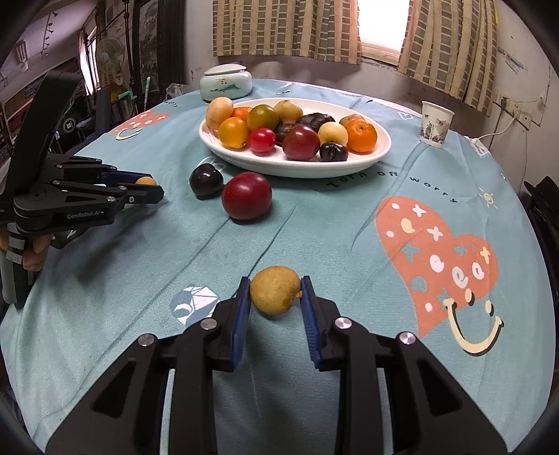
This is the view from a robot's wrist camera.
how far away is the spot at pixel (x=176, y=69) from the spot at pixel (x=346, y=153)
[A] 29 cm
[B] 93 cm
[C] 167 cm
[D] 52 cm
[C] 167 cm
how far away is the spot at pixel (x=226, y=163) from the spot at pixel (x=414, y=270)
[A] 10 cm
[B] 22 cm
[B] 22 cm
how far away is the spot at pixel (x=231, y=105) from the spot at pixel (x=251, y=189)
[A] 5 cm
[B] 9 cm
[C] 16 cm
[C] 16 cm
